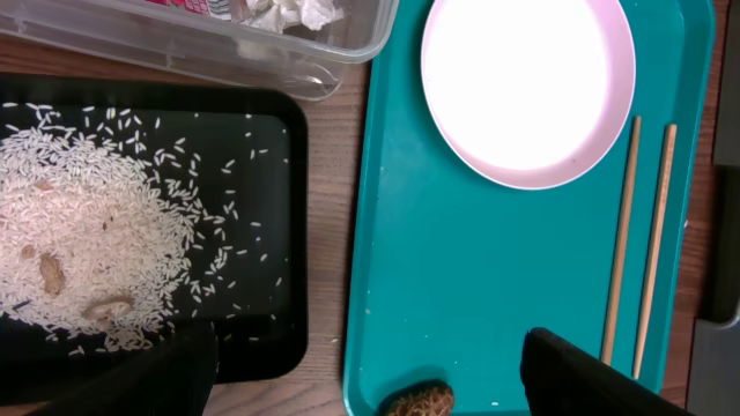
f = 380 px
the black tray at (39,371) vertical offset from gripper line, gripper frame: 12.9 cm down
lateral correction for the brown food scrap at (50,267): Left
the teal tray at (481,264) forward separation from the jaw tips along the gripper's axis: 19.1 cm
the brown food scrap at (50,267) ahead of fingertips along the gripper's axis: 12.6 cm
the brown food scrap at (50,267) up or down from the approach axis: Down
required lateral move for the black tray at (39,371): Left
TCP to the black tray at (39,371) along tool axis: 9.9 cm
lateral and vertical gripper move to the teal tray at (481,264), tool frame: 9.2 cm right, 10.7 cm down
